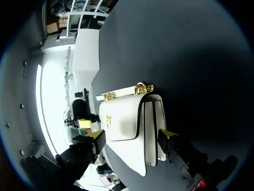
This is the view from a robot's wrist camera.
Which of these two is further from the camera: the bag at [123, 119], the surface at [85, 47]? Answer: the surface at [85, 47]
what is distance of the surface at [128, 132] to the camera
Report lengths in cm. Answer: 11.1cm
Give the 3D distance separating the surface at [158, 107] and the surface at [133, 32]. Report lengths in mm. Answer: 177mm
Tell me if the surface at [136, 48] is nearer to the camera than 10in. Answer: yes
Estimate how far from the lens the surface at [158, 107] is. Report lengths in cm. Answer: 11.9cm
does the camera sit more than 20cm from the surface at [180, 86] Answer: no
